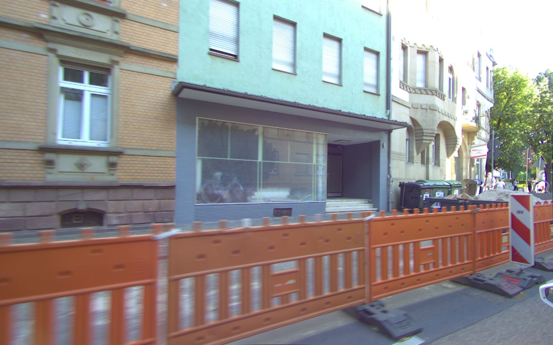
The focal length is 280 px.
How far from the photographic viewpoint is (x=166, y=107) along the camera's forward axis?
26.4 feet

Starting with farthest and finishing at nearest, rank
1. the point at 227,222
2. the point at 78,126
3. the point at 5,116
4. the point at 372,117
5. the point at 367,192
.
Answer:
the point at 367,192
the point at 372,117
the point at 227,222
the point at 78,126
the point at 5,116

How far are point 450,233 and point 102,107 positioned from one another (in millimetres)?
8336

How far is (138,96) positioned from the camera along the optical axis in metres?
7.66

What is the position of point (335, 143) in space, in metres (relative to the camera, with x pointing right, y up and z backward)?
(2.86, 1.50, -14.36)

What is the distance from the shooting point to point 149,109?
7.83 m

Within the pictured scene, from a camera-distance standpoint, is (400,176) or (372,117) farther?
(400,176)

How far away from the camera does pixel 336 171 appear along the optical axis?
1446cm

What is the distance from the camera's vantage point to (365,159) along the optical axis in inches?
521

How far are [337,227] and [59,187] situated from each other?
745 cm

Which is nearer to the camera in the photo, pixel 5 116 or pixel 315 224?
pixel 5 116

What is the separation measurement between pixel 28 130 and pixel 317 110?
782cm

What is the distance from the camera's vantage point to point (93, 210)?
717 cm

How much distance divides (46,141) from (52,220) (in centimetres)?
183

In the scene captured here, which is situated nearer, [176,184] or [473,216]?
[473,216]

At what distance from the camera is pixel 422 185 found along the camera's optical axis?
40.2 ft

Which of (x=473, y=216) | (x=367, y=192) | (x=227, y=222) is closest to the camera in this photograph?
(x=473, y=216)

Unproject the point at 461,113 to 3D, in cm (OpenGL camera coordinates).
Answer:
(1309, 421, -2030)

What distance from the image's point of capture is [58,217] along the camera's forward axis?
22.9ft

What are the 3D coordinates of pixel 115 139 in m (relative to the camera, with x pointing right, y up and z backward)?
(-4.27, 0.87, -7.44)

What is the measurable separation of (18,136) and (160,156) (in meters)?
3.04

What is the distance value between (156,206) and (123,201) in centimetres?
83

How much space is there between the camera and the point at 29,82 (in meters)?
6.57
